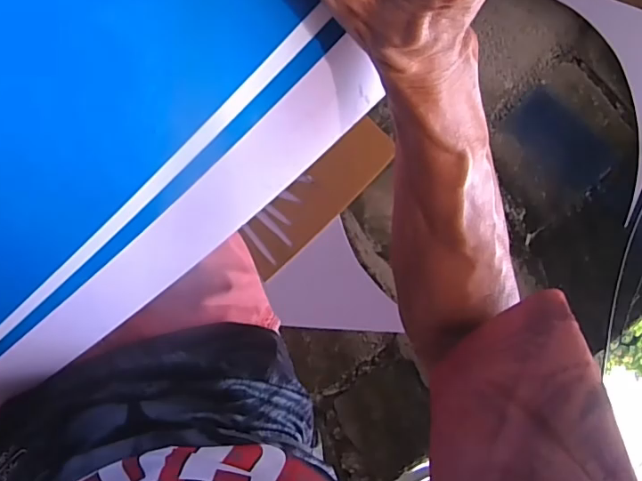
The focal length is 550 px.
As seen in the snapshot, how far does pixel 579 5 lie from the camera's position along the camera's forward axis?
2.711 feet

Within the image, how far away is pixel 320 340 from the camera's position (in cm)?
106.1

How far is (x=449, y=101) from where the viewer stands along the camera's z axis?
245 millimetres

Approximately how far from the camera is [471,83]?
9.98 inches

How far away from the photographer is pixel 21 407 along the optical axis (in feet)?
1.49

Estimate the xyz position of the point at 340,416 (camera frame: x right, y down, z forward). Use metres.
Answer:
(0.056, 0.335, 1.022)

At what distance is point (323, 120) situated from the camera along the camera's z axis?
0.31 m

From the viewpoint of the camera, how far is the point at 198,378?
488mm

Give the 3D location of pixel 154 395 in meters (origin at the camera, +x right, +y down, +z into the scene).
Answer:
(-0.131, 0.134, 0.435)

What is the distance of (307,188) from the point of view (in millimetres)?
1067

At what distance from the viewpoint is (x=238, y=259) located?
0.56 meters
